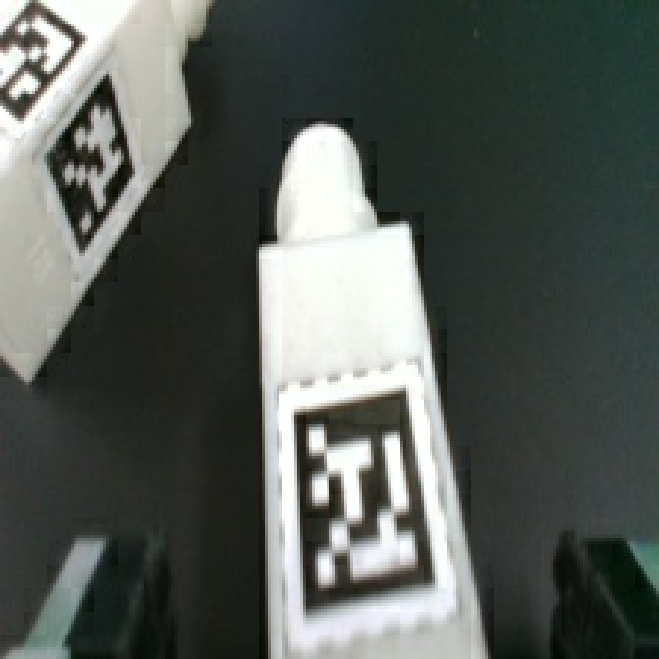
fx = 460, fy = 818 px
Q: Is the surface at (328, 628) less than 5 inches out from the lens?
[A] No [B] Yes
A: B
Q: Is the camera closer to the surface at (216, 295) than to the surface at (483, 554)?
[A] Yes [B] No
A: B
Q: how far is it the surface at (328, 628) to the surface at (554, 130)
[A] 9.3 inches [B] 4.9 inches
A: B
Q: How much distance separates the camera from the surface at (216, 151)?
[A] 3.4 inches [B] 5.6 inches
A: B
